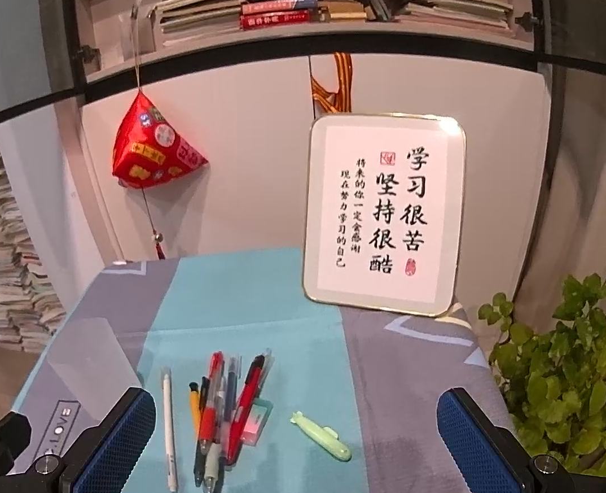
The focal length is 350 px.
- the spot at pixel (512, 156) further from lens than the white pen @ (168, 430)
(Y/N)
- Y
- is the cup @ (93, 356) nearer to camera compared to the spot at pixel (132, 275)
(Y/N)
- Y
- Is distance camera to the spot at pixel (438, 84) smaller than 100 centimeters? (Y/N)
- Y
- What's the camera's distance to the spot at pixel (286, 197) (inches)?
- about 29.6 inches
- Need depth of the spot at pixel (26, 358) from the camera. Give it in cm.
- about 106.7 centimeters
